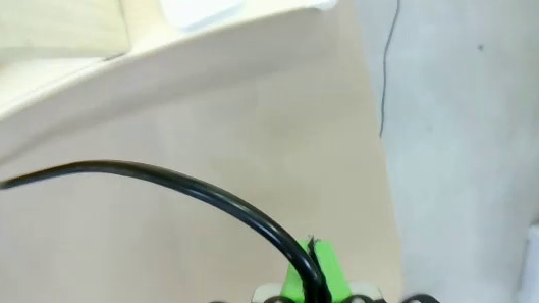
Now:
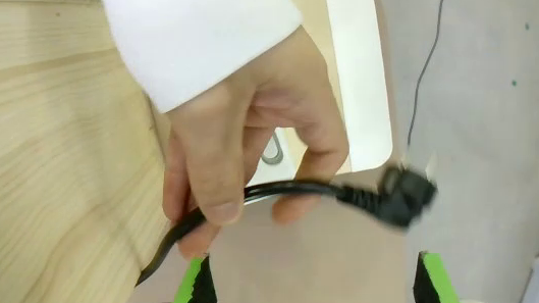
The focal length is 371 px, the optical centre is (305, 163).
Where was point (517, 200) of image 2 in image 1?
[501, 166]
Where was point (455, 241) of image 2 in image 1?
[444, 214]
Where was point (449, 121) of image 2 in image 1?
[421, 89]
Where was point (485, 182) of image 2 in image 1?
[466, 149]
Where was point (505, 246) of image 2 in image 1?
[496, 216]
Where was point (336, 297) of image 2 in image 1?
[311, 188]
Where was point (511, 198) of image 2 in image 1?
[495, 164]
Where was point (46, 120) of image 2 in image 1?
out of view
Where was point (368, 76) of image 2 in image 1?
out of view
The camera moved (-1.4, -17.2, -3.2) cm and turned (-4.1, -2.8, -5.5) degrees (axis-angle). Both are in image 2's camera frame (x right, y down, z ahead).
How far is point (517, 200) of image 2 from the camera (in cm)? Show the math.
Match in image 1: (501, 166)
Lens distortion: too large to triangulate
Estimated depth ≈ 148.2 cm
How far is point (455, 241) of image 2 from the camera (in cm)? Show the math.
Match in image 1: (444, 214)
Lens distortion: too large to triangulate
Estimated depth ≈ 152.5 cm
